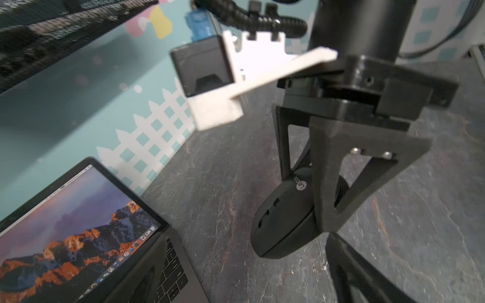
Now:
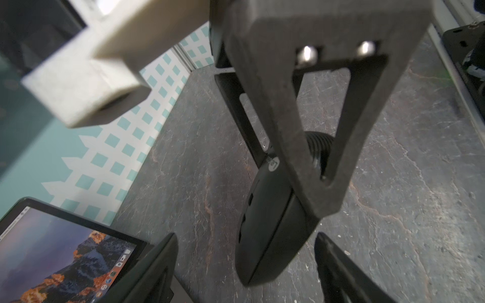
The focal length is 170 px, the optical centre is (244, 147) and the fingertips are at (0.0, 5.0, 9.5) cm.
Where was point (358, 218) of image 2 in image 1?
[386, 265]
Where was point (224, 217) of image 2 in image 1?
[247, 223]
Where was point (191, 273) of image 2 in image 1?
[206, 266]
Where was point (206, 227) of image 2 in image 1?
[227, 228]
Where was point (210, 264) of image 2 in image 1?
[226, 264]
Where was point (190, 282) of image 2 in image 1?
[204, 275]
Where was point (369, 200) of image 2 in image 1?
[401, 250]
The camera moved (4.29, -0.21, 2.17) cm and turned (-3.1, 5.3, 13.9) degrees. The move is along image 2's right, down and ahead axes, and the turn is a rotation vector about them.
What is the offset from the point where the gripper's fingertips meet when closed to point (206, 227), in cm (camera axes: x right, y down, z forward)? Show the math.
In image 1: (227, 228)
Lens distortion: small
Without the rotation = (227, 228) rotated by (3.1, -5.3, -13.9) degrees = (230, 221)
Disparity in x = 230 − 206 = 24 px
Pixels from centre = 230 − 244 = -14 px
Depth = (focal length × move right − pixels from centre × move ahead) / disparity = (170 × 4.29 − (-14) × 2.17) / 24 = (729.3 − (-30.38)) / 24 = 759.68 / 24 = 31.7 cm
Right of the camera ≈ -7.2 cm
Down from the camera ≈ 14.1 cm
Offset = (right, down, depth) − fingertips = (-7.2, 14.1, 31.7) − (0.0, 5.0, 9.5) = (-7.2, 9.1, 22.2) cm
Between the fingers? no
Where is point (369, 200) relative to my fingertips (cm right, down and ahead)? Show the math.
In image 1: (401, 250)
Lens distortion: small
Without the rotation = (401, 250) rotated by (3.1, -5.3, -13.9) degrees = (387, 196)
Disparity in x = 387 − 369 = 18 px
Pixels from centre = 387 − 244 = 143 px
Depth = (focal length × move right − pixels from centre × move ahead) / disparity = (170 × 4.29 − 143 × 2.17) / 18 = (729.3 − 310.31) / 18 = 418.99 / 18 = 23.3 cm
Right of the camera ≈ 17.1 cm
Down from the camera ≈ 6.9 cm
Offset = (right, down, depth) − fingertips = (17.1, 6.9, 23.3) − (0.0, 5.0, 9.5) = (17.1, 1.9, 13.8) cm
Between the fingers? no
